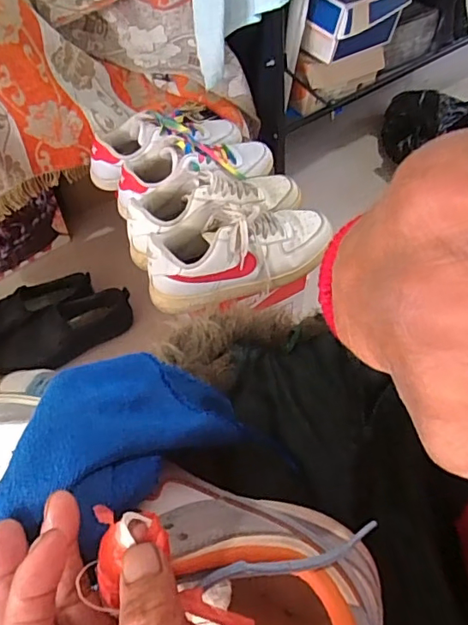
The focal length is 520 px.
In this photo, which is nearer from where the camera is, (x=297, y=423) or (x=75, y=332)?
(x=297, y=423)

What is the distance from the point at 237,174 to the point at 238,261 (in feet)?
0.599

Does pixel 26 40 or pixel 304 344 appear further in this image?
pixel 26 40

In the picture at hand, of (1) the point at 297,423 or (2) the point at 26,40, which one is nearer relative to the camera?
(1) the point at 297,423

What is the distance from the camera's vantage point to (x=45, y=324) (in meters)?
0.836

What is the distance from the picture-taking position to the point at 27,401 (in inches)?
12.70

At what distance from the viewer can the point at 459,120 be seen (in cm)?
101.0

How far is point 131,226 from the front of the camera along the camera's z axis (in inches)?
26.30

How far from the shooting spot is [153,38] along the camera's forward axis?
2.605ft

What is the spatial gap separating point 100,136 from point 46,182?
0.469 feet

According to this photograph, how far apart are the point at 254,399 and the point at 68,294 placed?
62.4cm

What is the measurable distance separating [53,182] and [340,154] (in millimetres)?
608

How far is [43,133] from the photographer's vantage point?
740 mm

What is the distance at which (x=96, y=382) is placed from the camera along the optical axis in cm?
27.1

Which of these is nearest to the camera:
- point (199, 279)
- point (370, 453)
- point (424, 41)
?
point (370, 453)

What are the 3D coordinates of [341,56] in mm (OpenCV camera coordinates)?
(185, -445, 879)

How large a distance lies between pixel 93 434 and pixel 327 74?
0.851 metres

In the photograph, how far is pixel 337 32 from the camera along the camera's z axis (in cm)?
82.9

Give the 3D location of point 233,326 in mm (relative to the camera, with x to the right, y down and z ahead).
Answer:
(-1, 9, 368)

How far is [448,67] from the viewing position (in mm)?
1179

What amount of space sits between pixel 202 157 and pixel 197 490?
1.845ft

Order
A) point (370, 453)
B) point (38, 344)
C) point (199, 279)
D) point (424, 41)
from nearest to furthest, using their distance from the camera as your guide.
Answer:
point (370, 453)
point (199, 279)
point (38, 344)
point (424, 41)

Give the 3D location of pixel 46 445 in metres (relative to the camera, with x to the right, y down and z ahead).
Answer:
(-0.085, 0.059, 0.234)
